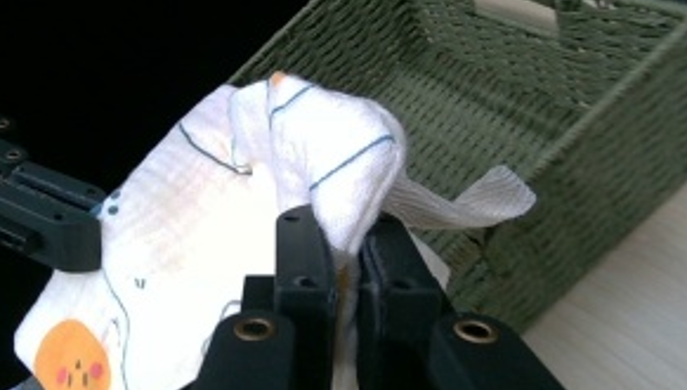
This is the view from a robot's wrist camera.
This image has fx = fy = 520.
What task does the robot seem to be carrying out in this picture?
It seems to be handling a piece of patterned fabric next to a woven container.
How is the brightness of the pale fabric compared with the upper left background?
The fabric is very bright and partly washed out, while the upper left background is almost black.
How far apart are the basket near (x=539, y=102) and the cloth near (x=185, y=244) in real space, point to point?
13.0 inches
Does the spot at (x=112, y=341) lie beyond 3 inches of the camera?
yes
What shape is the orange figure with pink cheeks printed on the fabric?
Roughly round or oval
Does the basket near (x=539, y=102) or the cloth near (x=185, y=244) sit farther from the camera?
the basket
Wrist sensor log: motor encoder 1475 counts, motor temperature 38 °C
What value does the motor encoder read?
1475 counts
